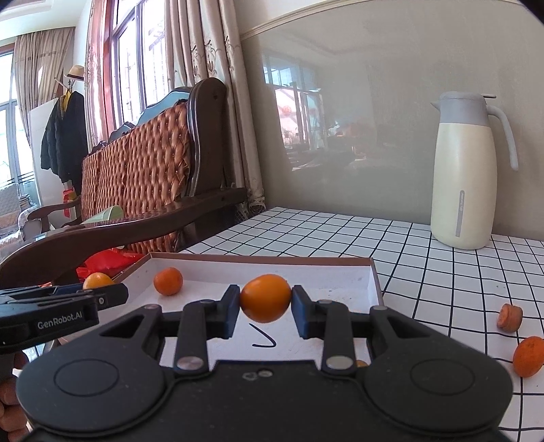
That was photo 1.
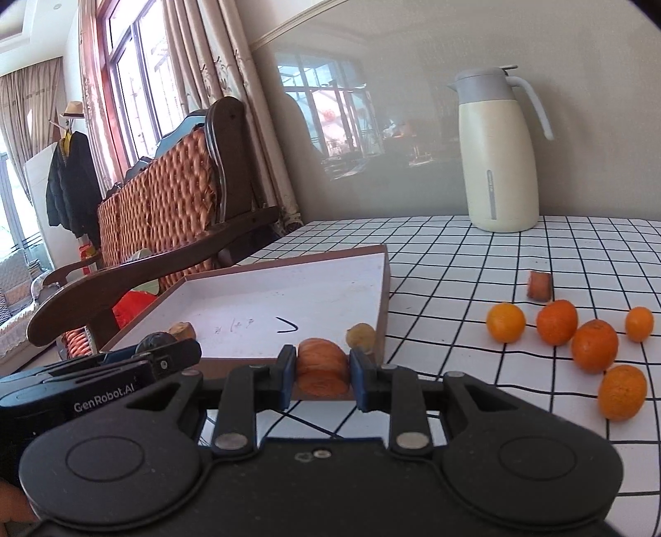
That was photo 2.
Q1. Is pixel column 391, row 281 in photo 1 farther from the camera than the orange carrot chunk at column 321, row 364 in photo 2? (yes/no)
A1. yes

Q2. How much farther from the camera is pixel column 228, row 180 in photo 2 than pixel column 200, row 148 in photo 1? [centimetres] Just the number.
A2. 9.7

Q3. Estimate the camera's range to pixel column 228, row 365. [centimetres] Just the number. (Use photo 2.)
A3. 23.4

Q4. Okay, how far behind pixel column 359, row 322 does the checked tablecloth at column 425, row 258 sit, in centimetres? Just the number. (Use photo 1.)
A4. 26.0

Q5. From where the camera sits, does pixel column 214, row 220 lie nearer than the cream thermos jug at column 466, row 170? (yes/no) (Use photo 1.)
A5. no

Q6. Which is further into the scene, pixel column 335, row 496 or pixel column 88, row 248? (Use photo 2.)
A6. pixel column 88, row 248

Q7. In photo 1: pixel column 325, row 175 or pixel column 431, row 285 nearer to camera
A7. pixel column 431, row 285

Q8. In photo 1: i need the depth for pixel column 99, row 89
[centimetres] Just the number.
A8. 140.8

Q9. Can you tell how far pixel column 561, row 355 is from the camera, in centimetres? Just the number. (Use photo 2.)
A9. 18.9

